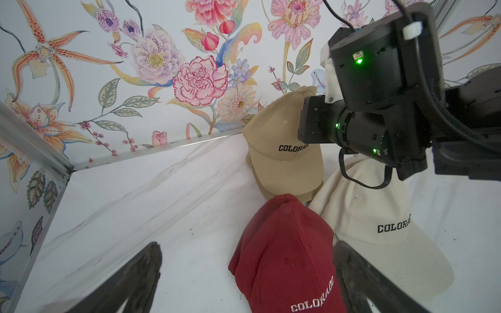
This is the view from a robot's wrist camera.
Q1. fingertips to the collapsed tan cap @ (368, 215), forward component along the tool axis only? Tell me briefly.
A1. Roughly 174 mm ahead of the tips.

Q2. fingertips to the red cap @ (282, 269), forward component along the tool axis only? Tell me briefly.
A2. Roughly 87 mm ahead of the tips.

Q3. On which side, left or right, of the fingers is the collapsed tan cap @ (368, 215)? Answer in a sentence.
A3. It's right for the collapsed tan cap @ (368, 215).

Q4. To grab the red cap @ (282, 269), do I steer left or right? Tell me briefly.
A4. Right, no doubt.

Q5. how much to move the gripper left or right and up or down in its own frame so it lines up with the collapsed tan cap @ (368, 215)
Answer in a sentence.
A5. To center the collapsed tan cap @ (368, 215) on the tool axis, the gripper moves 218 mm right and 152 mm down.

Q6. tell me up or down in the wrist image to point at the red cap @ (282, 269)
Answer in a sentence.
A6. Head down to aim at the red cap @ (282, 269).

